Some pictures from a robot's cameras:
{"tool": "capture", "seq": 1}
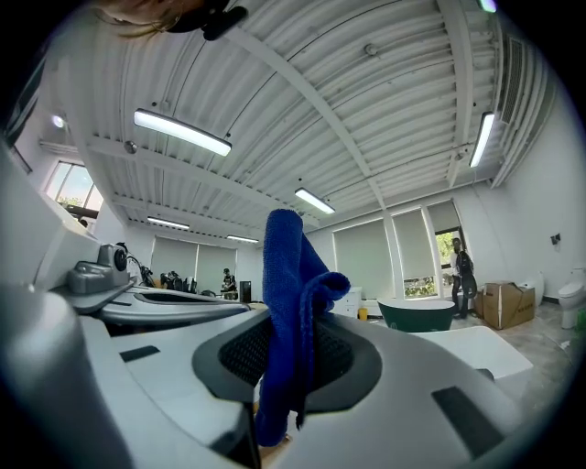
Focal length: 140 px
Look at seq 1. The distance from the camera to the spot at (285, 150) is 1.77 m.
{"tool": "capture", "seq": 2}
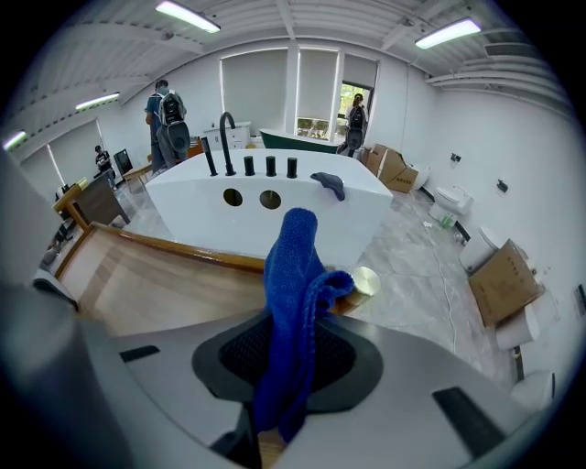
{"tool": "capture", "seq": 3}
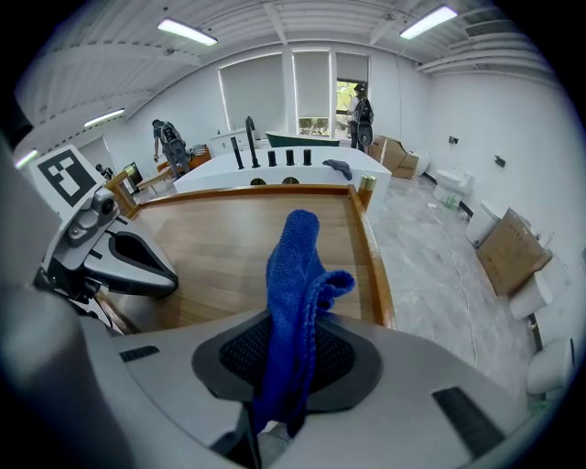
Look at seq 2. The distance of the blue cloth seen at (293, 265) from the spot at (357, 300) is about 0.06 m.
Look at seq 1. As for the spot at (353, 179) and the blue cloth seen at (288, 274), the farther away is the spot at (353, 179).
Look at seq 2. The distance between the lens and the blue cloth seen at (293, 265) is 0.09 m.
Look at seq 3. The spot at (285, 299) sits 0.09 m from the camera.
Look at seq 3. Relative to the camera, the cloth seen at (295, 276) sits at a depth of 0.09 m.
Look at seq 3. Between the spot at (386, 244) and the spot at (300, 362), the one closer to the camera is the spot at (300, 362).
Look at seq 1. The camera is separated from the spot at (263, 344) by 0.08 m.
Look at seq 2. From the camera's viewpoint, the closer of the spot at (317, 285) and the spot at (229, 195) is the spot at (317, 285).
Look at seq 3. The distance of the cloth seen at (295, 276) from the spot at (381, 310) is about 0.08 m.
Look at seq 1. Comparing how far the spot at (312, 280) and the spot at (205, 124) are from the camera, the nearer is the spot at (312, 280).
